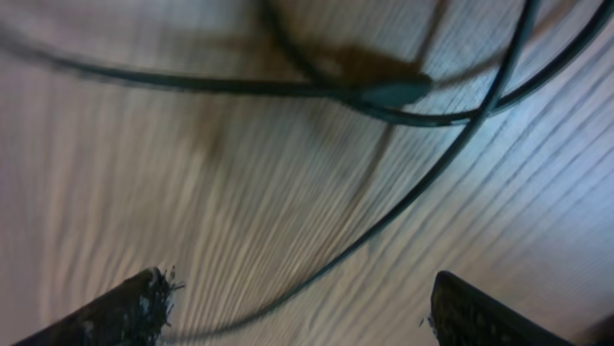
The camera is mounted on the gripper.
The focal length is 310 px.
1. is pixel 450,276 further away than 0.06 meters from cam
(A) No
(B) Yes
B
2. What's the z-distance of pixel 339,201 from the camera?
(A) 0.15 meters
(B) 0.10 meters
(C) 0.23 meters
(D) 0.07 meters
A
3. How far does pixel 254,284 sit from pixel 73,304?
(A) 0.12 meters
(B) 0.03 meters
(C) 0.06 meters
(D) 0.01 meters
A
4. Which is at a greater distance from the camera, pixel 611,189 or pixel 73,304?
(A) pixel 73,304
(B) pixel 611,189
A
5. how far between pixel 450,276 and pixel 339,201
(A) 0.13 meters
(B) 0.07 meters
B
